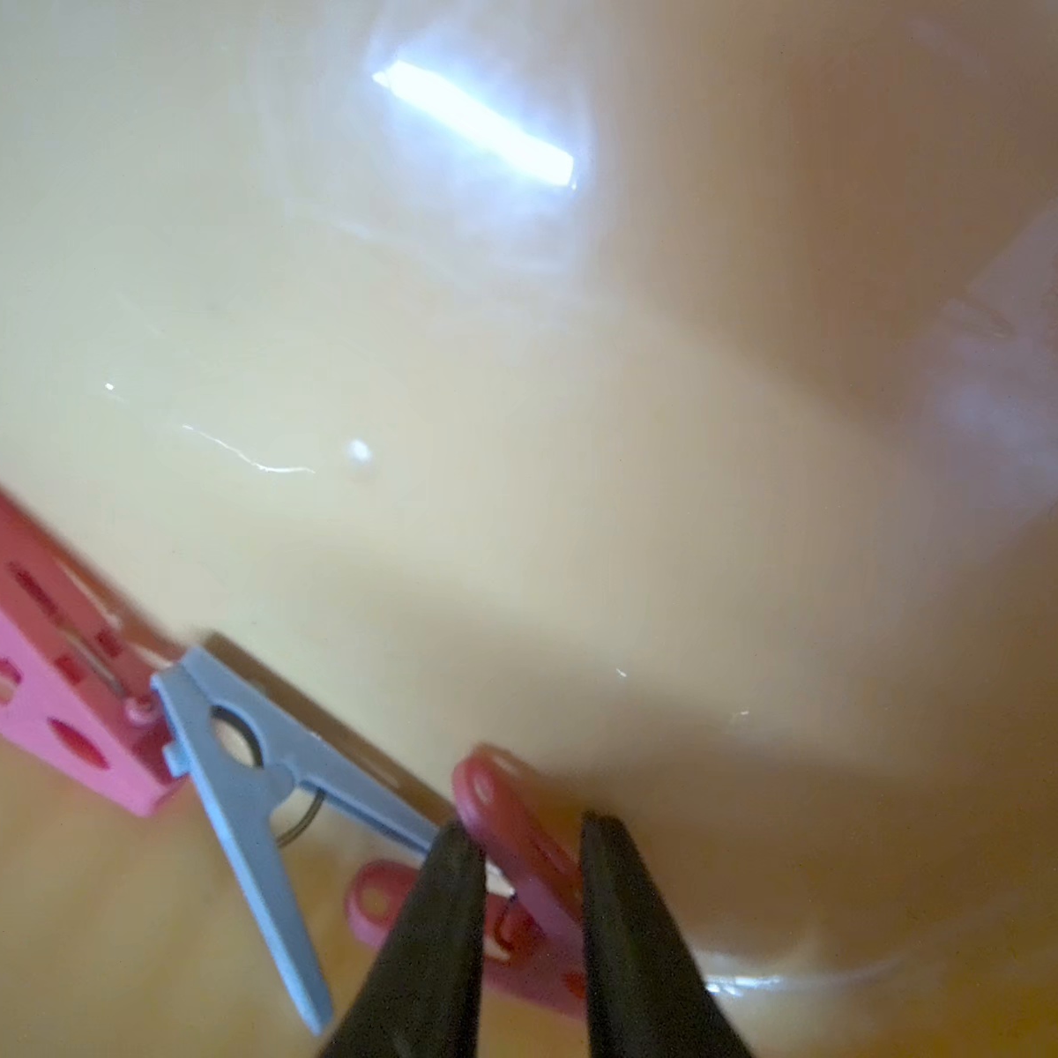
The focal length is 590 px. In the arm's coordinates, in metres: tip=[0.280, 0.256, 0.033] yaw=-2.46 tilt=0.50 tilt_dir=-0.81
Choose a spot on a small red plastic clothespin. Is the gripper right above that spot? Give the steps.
Small red plastic clothespin: at (500, 777)
Where the gripper would land: (535, 855)
Error right in the picture ≈ -0.005 m
Error up in the picture ≈ 0.012 m
Picture right, in the arm's axes = (cos(yaw), sin(yaw)) = (cos(-2.46), sin(-2.46)) = (-0.777, -0.630)
Picture up, in the arm's axes = (-sin(yaw), cos(yaw)) = (0.630, -0.777)
Move = error right · picture right + error up · picture up = -0.005 · (-0.777, -0.630) + 0.012 · (0.630, -0.777) = (0.011, -0.006) m
Target = tip + move = (0.280, 0.256) + (0.011, -0.006) = (0.291, 0.250) m
Length of the move = √(0.011² + (-0.006)²) = 0.013 m
Lined up (within 0.02 m)? 0.013 < 0.02, so yes
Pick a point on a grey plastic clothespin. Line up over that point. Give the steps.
Grey plastic clothespin: at (242, 777)
Where the gripper would land: (535, 855)
Error right in the picture ≈ -0.048 m
Error up in the picture ≈ 0.011 m
Picture right, in the arm's axes = (cos(yaw), sin(yaw)) = (cos(-2.46), sin(-2.46)) = (-0.777, -0.630)
Picture up, in the arm's axes = (-sin(yaw), cos(yaw)) = (0.630, -0.777)
Move = error right · picture right + error up · picture up = -0.048 · (-0.777, -0.630) + 0.011 · (0.630, -0.777) = (0.044, 0.022) m
Target = tip + move = (0.280, 0.256) + (0.044, 0.022) = (0.324, 0.278) m
Length of the move = √(0.044² + 0.022²) = 0.049 m
Lined up to begin with (within 0.02 m)? 0.049 ≥ 0.02, so no
